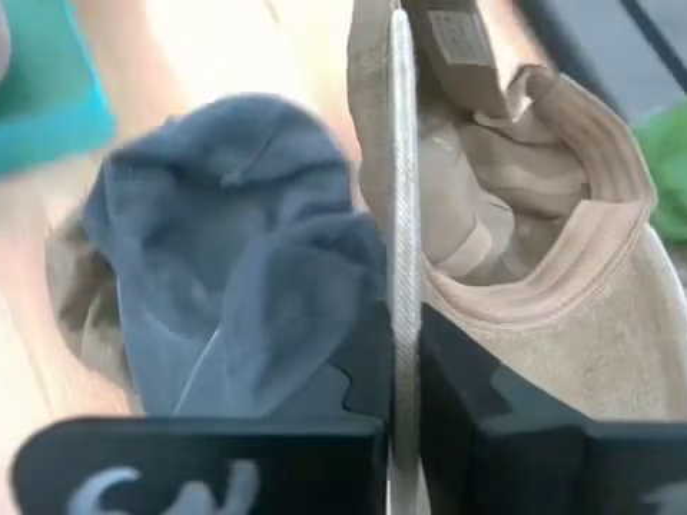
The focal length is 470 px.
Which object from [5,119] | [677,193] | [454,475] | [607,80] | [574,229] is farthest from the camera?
[607,80]

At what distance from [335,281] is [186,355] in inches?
4.17

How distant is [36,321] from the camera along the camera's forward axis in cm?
34.1

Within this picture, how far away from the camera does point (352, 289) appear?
0.32m

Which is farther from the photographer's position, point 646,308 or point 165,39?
point 165,39

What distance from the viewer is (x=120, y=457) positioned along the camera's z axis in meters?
0.03

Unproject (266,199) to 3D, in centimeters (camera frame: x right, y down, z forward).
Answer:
(-5.7, -4.4, 34.9)

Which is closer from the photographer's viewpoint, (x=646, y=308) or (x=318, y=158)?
(x=646, y=308)

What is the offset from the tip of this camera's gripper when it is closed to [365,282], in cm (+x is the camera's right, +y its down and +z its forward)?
(0.4, 0.0, 22.2)

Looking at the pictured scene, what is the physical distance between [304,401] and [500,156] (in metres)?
0.17

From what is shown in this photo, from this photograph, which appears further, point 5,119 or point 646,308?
point 5,119

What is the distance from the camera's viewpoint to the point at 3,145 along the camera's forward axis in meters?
0.33

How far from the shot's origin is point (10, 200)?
14.12 inches

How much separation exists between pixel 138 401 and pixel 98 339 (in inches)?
2.32

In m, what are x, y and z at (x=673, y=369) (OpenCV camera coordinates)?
(0.124, 0.042, 0.172)

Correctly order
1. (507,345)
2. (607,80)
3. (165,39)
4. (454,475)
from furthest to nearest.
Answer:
(607,80) > (165,39) > (507,345) > (454,475)

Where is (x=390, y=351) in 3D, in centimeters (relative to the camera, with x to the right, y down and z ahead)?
(0.8, 1.6, 8.1)

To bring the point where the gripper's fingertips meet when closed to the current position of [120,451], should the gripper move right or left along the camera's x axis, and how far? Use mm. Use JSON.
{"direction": "left", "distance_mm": 29}

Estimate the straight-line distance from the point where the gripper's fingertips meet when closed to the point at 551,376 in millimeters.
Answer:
85

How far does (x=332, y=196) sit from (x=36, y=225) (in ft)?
0.75

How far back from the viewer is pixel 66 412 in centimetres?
33.0

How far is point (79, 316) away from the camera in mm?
315

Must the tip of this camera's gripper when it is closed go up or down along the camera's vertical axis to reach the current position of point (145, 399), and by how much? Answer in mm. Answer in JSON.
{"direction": "down", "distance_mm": 76}

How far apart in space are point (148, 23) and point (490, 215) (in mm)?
376

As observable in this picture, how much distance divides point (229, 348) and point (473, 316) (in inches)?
6.42

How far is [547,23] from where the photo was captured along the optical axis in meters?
0.46

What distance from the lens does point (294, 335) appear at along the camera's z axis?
0.29m
